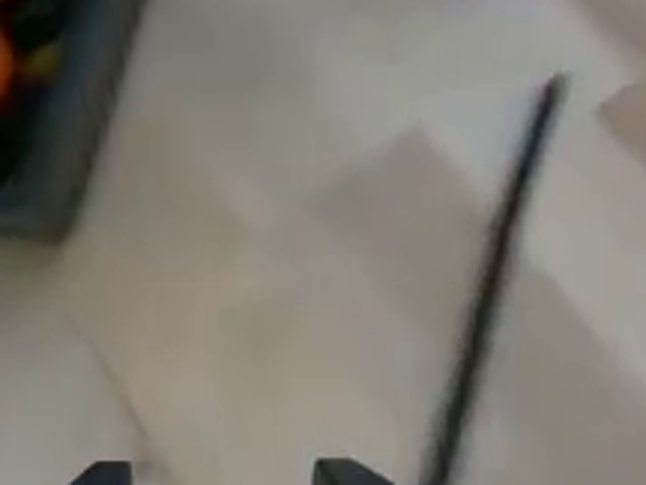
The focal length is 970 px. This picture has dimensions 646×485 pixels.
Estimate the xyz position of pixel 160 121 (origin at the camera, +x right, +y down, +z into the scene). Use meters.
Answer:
(-0.040, -0.029, 0.237)

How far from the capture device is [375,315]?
0.697ft

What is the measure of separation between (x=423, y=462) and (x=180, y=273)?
68mm

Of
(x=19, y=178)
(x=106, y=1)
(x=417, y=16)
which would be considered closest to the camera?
(x=19, y=178)

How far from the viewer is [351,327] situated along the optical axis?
0.212m

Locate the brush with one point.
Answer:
(485, 291)

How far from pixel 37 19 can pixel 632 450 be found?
156 millimetres

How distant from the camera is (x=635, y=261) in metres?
0.212

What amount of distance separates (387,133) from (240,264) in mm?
44

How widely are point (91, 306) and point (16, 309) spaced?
1.9 cm

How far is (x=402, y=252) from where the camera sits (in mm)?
217

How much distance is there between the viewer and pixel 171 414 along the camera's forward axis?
208mm

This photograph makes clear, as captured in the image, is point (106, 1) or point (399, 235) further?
point (399, 235)

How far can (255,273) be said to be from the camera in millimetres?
219

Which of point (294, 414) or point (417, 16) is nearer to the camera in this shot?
point (294, 414)

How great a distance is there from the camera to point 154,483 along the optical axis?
0.202 m

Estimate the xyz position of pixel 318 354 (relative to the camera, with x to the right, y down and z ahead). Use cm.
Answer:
(-0.1, 2.4, 21.0)

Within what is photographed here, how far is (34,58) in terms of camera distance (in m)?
0.220
